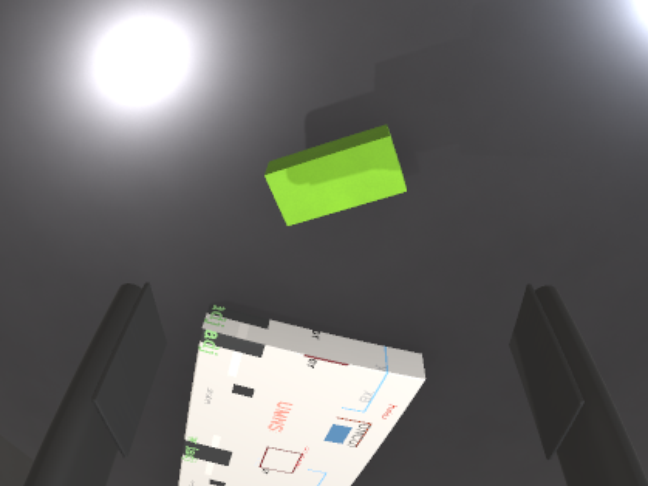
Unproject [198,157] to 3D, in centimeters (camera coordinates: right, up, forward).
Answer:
(-5.5, 3.7, 20.6)

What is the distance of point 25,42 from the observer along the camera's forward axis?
0.176 metres

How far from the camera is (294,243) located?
229 mm

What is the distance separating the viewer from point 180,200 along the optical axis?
8.60 inches

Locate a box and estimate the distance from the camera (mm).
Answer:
[285,421], 275 mm

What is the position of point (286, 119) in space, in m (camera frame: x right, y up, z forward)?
(-0.015, 0.050, 0.195)

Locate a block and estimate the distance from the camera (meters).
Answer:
(336,175), 0.193 meters

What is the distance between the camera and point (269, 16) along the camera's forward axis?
171 millimetres

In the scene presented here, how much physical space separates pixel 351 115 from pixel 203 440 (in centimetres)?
22.5

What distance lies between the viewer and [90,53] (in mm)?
180

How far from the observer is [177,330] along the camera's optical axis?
265 mm

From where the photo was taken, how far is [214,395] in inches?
10.41

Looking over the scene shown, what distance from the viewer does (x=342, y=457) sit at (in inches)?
11.65

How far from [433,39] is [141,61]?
11.9 centimetres
